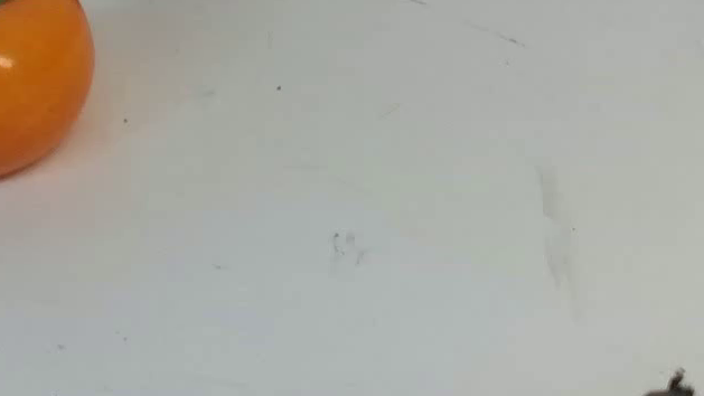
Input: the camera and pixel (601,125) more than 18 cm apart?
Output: Yes.
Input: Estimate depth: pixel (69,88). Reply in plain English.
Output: About 34.1 cm from the camera.
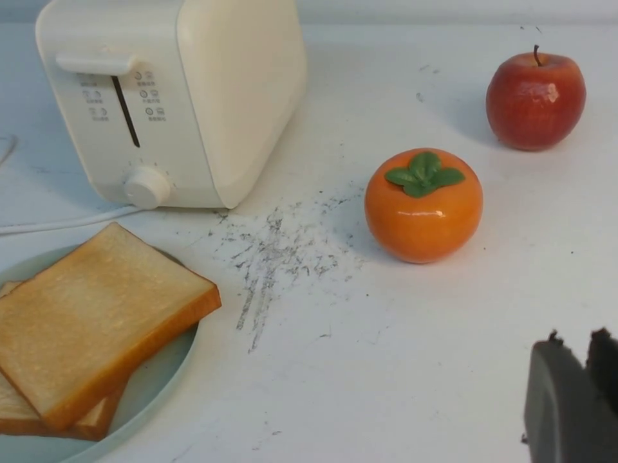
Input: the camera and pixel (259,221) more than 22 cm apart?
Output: Yes.
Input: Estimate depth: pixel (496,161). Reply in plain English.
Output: About 49.0 cm from the camera.
